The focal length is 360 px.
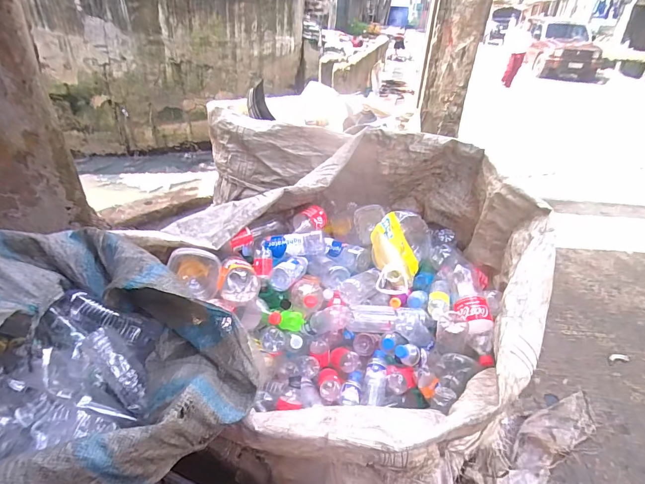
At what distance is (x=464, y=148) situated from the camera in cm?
124.8

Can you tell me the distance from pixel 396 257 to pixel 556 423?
2.751 ft

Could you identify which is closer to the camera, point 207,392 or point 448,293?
point 207,392

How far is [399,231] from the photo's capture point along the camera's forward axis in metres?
1.209

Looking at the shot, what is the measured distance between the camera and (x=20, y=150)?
4.358 ft

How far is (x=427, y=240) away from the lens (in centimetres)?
131.1

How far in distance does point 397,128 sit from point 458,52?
2.275 ft

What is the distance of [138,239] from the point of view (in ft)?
3.149

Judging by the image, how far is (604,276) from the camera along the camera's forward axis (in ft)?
6.532

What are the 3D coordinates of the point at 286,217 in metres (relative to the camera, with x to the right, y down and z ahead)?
(-0.134, -0.092, 1.355)

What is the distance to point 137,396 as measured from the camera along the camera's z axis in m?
0.630

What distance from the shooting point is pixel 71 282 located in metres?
0.783

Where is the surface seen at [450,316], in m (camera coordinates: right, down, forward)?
(0.328, 0.192, 0.932)

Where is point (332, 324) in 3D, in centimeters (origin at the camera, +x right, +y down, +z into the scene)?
(2.7, 22.0, 97.3)

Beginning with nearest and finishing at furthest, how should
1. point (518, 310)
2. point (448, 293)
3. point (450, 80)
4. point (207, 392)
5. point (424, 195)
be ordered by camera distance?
point (207, 392) → point (518, 310) → point (448, 293) → point (424, 195) → point (450, 80)

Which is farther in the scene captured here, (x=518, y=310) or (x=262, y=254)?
(x=262, y=254)

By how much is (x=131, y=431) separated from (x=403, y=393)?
64.8cm

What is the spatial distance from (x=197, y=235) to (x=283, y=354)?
1.557 feet

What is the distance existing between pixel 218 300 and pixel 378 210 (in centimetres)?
60.4

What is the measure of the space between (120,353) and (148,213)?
5.816 ft

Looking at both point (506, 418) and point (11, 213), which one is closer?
point (506, 418)

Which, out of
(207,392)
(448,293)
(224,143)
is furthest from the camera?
(224,143)

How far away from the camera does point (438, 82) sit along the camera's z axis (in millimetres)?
2256
